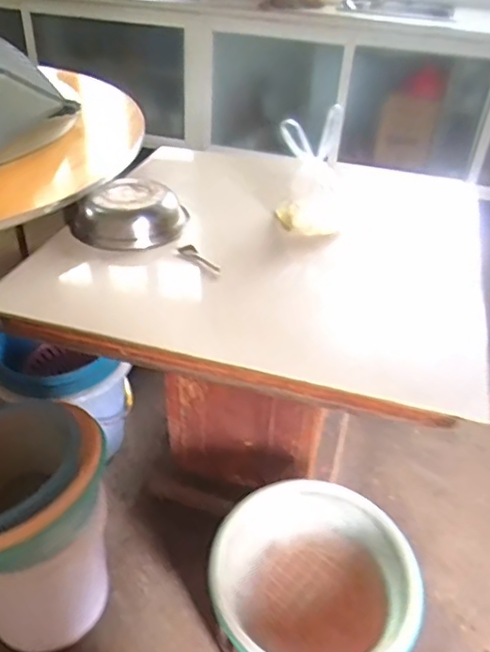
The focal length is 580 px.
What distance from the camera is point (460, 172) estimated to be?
273.0 centimetres

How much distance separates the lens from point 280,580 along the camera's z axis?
3.480 feet

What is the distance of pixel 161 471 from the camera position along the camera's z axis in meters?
1.38

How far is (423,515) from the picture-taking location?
148.4 centimetres

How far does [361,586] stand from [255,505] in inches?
9.07

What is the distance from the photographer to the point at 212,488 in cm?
137.9

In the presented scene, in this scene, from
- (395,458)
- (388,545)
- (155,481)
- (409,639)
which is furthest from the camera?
(395,458)

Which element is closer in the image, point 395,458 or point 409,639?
point 409,639

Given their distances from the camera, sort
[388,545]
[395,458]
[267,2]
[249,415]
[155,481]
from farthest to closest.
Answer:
[267,2] > [395,458] > [155,481] > [249,415] > [388,545]

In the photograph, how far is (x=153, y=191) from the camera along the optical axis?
3.770 ft

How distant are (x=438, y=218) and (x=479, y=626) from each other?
87.5cm

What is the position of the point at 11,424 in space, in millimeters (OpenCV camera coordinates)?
(-436, 184, 1067)

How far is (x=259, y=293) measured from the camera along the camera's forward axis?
1.48 m

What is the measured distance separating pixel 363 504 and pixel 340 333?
17.73 inches

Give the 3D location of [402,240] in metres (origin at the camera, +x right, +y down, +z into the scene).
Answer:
(0.350, -0.193, 1.303)

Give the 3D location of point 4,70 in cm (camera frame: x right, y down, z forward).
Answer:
(-65.2, -69.1, 150.4)

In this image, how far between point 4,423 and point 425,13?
2245mm

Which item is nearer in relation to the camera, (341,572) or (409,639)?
(409,639)

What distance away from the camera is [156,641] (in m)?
1.20

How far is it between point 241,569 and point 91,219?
70.7 centimetres

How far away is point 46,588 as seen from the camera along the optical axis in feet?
3.38

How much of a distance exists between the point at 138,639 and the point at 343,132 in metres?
2.13
